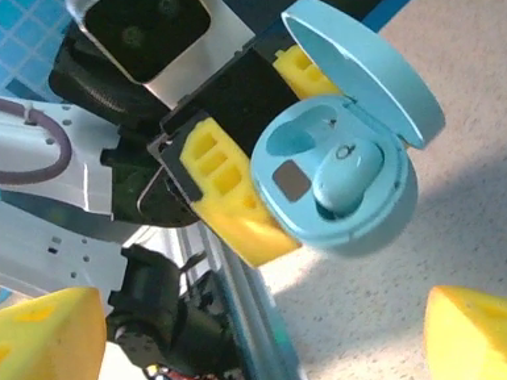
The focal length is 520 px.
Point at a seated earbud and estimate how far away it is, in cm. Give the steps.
Location: (344, 174)
Edge pixels: (324, 208), (367, 139)
Span in the image = √((367 - 324)² + (208 - 139)²) = 81 px
Physical span ≈ 2.2 cm
Distance from the camera = focal length × physical span / span in the image = 520 × 2.2 / 81 = 14.1 cm
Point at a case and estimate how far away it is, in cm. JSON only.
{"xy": [353, 209], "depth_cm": 13.2}
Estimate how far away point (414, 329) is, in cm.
40.5
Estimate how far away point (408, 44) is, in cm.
64.5
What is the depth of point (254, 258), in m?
0.174
